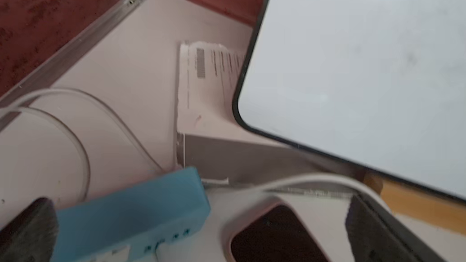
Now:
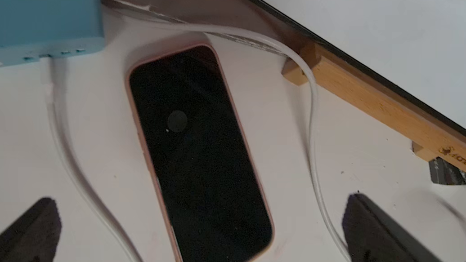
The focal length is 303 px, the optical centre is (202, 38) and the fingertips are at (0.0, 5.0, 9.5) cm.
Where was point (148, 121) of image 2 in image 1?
out of view
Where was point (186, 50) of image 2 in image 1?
[268, 211]
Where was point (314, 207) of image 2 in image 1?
out of view
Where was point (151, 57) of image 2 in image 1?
[242, 225]
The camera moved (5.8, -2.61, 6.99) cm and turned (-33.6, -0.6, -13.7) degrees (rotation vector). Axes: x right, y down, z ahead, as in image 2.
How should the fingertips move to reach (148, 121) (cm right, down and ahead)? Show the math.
Match in image 1: out of view, so can't triangulate
Estimated depth ~ 21.3 cm
Right of the camera ~ -3.8 cm
Down from the camera ~ 5.5 cm
From the fingertips = (right, down, depth) - fingertips = (-3.8, 5.5, 21.3) - (0.0, 5.0, 9.5) = (-3.8, 0.5, 11.8) cm
Would the fingertips close on that exact spot? no
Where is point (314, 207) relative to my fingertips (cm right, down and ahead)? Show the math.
Match in image 1: out of view, so can't triangulate
Estimated depth ~ 25.0 cm
Right of the camera ~ 9.3 cm
Down from the camera ~ 13.1 cm
From the fingertips = (right, down, depth) - fingertips = (9.3, 13.1, 25.0) - (0.0, 5.0, 9.5) = (9.3, 8.1, 15.5) cm
Would the fingertips close on that exact spot? no
